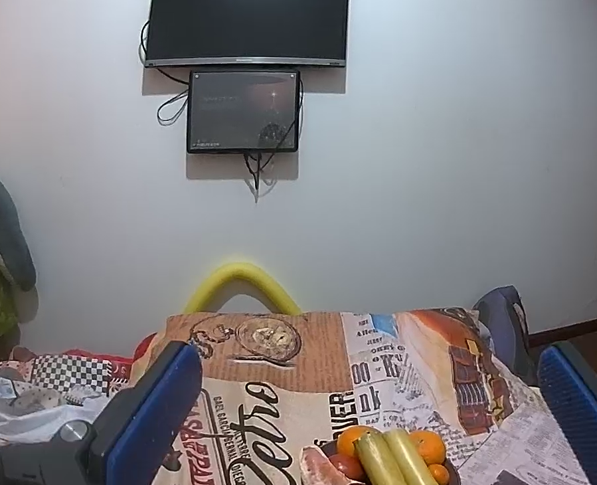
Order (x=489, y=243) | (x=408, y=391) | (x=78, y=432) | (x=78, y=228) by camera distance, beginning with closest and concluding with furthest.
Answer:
(x=78, y=432)
(x=408, y=391)
(x=78, y=228)
(x=489, y=243)

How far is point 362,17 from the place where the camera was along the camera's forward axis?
138.1cm

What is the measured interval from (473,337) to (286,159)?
37.37 inches

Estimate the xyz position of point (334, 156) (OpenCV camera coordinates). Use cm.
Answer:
(12.9, -31.9, 149.0)

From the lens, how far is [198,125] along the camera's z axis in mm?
1337

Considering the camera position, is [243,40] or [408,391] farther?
[243,40]

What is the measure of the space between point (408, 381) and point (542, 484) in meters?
0.299

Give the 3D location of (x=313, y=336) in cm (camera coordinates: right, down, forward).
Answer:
(2.8, 18.9, 81.0)

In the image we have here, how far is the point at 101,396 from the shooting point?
827 mm

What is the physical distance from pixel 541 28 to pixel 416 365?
168.6cm

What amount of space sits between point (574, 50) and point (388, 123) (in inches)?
42.59

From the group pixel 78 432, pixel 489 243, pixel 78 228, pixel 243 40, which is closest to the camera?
pixel 78 432

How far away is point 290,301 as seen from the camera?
5.190 ft

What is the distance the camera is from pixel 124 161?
1.405 meters

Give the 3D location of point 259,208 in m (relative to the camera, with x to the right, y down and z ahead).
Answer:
(-0.146, -0.122, 1.503)

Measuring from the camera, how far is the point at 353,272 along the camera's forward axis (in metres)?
1.598

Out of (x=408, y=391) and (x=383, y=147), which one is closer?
(x=408, y=391)

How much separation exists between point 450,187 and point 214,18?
44.34 inches

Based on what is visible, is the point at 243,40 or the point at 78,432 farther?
the point at 243,40

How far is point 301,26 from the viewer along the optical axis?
1305mm

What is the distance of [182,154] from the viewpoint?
4.682 ft

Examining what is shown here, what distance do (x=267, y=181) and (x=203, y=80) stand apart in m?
0.433

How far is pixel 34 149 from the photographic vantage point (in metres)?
1.342
